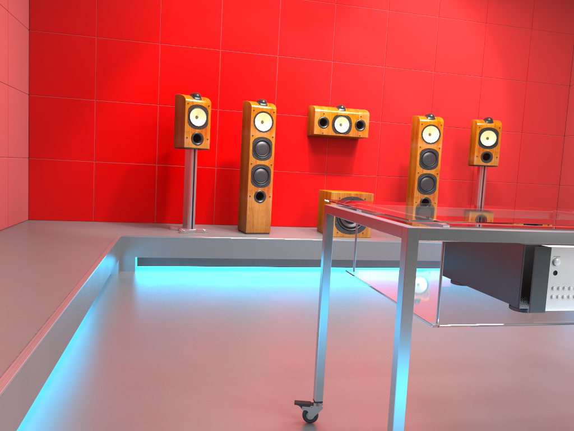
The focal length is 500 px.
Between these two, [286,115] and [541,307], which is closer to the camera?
[541,307]

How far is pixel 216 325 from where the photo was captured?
94.9 inches

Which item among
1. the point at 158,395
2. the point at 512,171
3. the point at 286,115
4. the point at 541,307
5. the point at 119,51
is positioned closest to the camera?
the point at 541,307

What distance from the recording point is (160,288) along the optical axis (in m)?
3.06

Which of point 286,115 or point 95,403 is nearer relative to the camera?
point 95,403

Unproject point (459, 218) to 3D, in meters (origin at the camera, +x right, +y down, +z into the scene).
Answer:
(0.36, 0.01, 1.03)

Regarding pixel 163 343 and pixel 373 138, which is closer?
pixel 163 343

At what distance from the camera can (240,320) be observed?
2510 millimetres

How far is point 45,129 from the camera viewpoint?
13.1 feet

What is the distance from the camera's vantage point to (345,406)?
1.65m

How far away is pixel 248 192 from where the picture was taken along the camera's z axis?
3841 millimetres

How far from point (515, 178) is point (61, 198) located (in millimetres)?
4240

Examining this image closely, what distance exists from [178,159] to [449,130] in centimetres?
257

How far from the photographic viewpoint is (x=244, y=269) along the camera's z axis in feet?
12.3

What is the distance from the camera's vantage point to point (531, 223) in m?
1.01

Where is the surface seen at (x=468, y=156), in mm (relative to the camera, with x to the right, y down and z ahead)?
(1766, -570, 4841)

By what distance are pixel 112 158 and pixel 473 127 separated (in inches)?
123

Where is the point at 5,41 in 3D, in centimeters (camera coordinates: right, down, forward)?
(-192, -118, 338)

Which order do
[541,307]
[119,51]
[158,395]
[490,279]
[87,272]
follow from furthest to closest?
[119,51]
[87,272]
[158,395]
[490,279]
[541,307]

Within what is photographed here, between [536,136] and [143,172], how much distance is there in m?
3.82

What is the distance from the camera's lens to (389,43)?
4.55 metres

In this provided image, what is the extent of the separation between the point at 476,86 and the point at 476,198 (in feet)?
3.81

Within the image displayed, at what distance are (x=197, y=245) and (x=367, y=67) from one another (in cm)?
230
